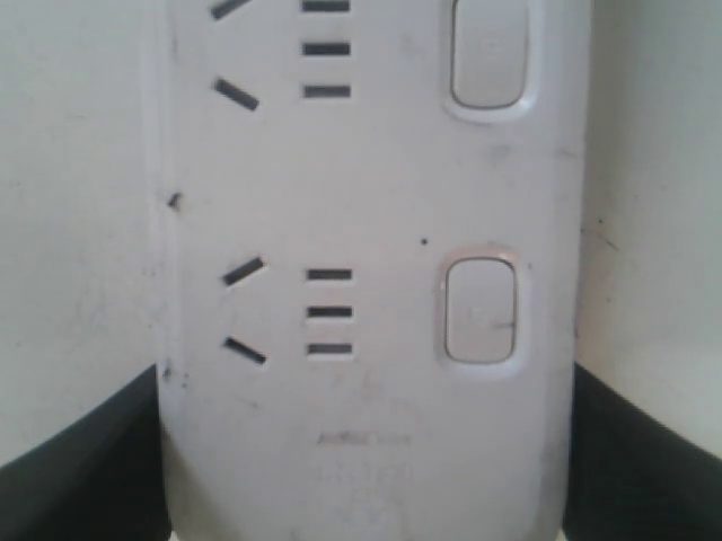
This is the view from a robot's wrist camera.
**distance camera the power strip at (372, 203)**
7.5 cm

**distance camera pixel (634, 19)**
10.4 cm

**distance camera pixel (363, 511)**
8.4 cm

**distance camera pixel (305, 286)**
7.5 cm

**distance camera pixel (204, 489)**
8.0 cm

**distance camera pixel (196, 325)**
7.6 cm

